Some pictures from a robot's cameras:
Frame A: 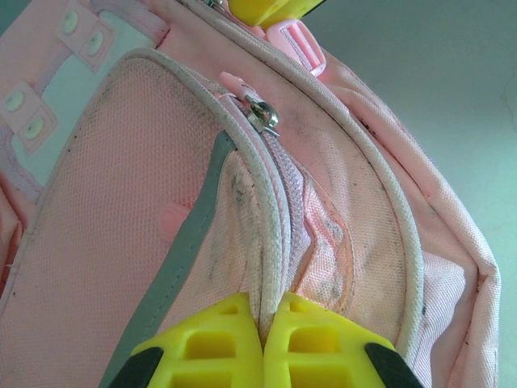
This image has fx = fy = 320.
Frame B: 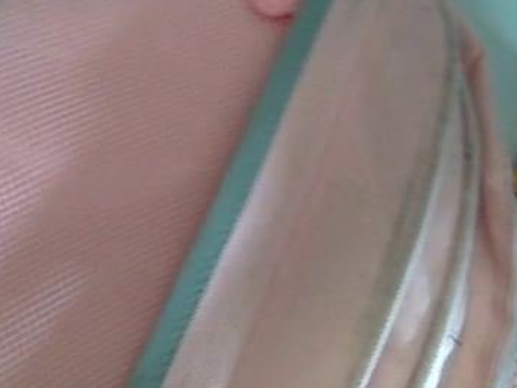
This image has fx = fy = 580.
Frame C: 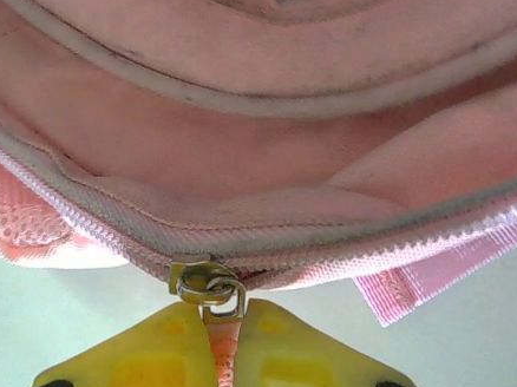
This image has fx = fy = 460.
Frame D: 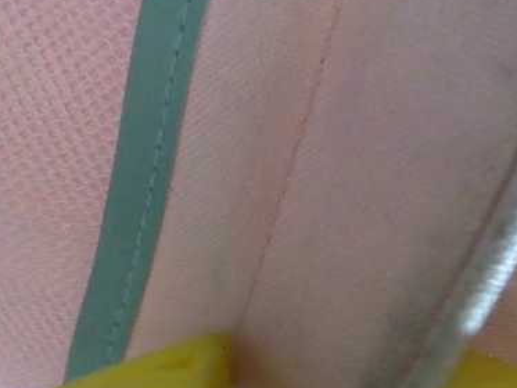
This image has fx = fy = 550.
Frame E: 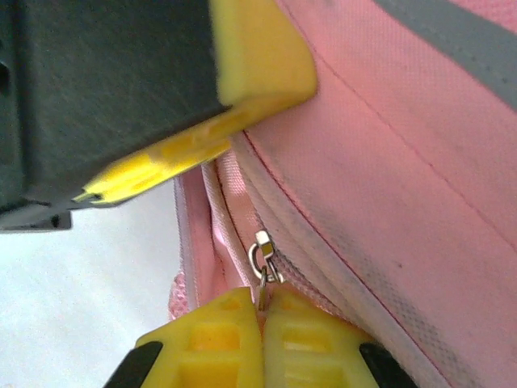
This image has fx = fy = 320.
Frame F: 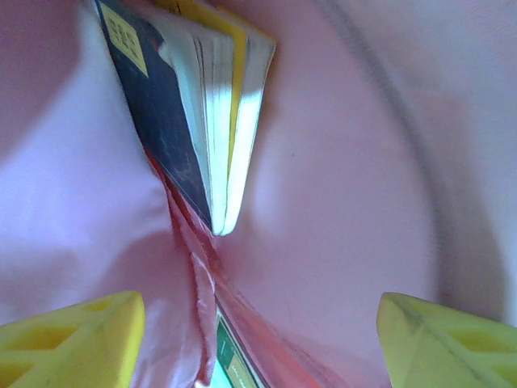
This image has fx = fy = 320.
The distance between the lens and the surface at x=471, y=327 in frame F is 71 mm.
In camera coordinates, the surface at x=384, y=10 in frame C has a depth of 138 mm.
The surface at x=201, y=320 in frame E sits 73 mm from the camera.
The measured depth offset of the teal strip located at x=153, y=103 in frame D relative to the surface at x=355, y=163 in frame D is 21 mm.
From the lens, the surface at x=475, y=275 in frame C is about 147 mm away.
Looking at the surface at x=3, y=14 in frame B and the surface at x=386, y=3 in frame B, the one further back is the surface at x=386, y=3 in frame B.
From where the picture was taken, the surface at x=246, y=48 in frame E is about 60 mm away.
